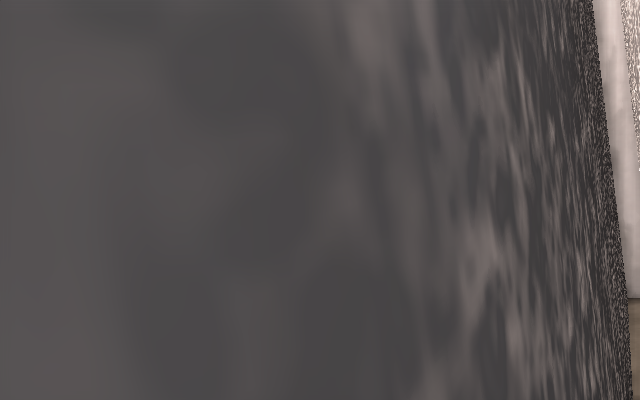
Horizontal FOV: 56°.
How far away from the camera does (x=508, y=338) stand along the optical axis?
0.810ft

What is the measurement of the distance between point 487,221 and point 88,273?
0.194m

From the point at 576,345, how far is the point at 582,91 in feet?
2.072

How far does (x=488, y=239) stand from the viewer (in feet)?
0.763

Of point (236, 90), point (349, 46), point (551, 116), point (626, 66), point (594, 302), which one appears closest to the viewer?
point (236, 90)

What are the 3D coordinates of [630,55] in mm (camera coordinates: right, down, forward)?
(970, -451, 1892)

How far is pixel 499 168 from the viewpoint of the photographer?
26.8cm

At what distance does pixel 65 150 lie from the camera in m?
0.061

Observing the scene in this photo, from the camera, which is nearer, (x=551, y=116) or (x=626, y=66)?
(x=551, y=116)

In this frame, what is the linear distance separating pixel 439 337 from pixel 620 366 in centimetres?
121.7

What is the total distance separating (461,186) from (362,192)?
0.281 feet

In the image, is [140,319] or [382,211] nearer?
[140,319]

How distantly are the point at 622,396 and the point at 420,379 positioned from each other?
1180mm

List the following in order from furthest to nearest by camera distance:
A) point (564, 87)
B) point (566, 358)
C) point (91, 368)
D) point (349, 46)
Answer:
1. point (564, 87)
2. point (566, 358)
3. point (349, 46)
4. point (91, 368)

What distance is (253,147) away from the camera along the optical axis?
9.1cm

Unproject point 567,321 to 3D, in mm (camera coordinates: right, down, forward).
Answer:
(182, 89, 446)

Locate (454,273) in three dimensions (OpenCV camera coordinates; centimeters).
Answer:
(4.1, 2.2, 18.4)

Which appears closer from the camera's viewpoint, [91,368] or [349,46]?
[91,368]

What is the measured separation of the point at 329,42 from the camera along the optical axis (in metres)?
0.120

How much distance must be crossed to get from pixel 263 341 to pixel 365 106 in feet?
0.210

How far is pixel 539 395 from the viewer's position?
0.300m

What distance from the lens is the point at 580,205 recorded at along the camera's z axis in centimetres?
68.6

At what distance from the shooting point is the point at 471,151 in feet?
0.730
